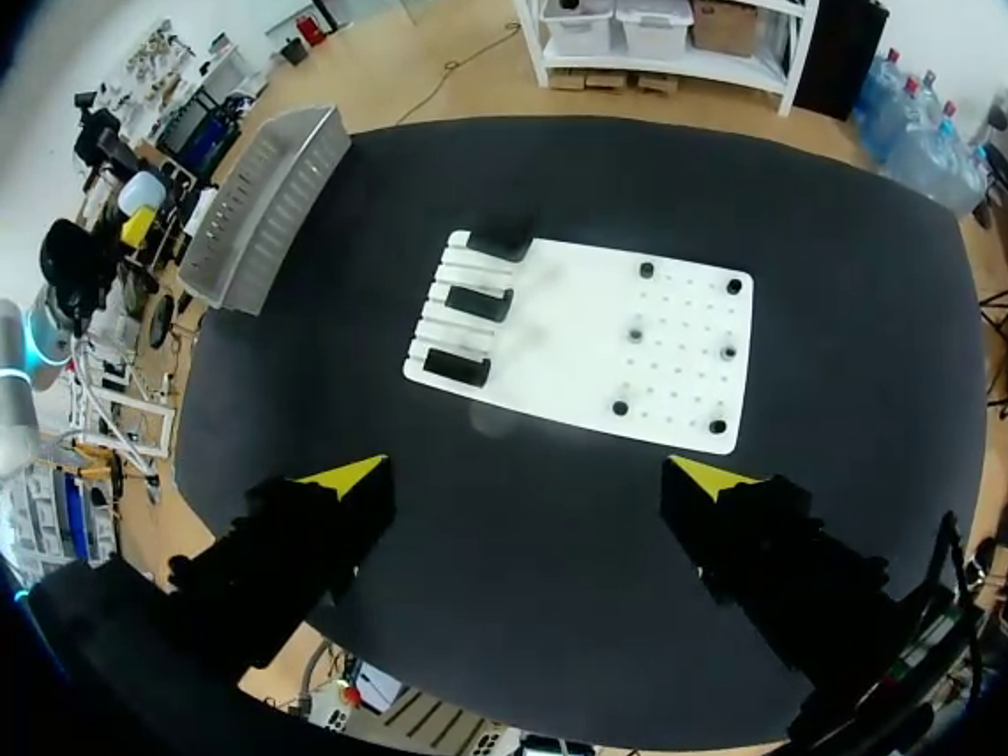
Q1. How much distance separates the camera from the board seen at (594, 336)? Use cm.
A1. 30.9 centimeters.

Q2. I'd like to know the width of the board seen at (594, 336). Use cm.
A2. 15.7 centimeters.

